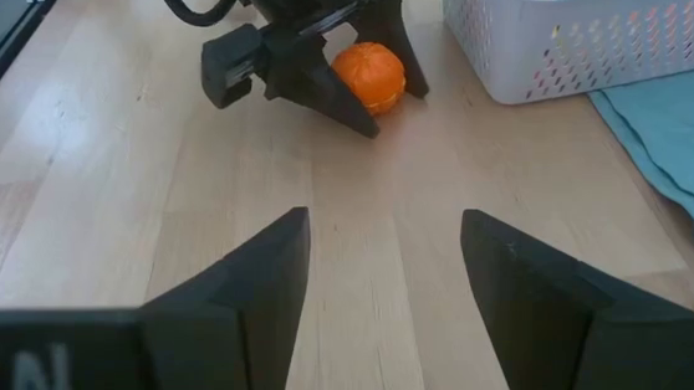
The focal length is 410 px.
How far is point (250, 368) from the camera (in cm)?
6.0
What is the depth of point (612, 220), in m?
0.22
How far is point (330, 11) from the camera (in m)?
0.26
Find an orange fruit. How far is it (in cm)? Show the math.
Pixel: (368, 73)
Edges: (351, 45), (397, 102)
Apparent span = √((397 − 351)² + (102 − 45)²) = 73 px
True span ≈ 5.0 cm
Distance from the camera = focal length × true span / apparent span = 410 × 5.0 / 73 = 28.1 cm
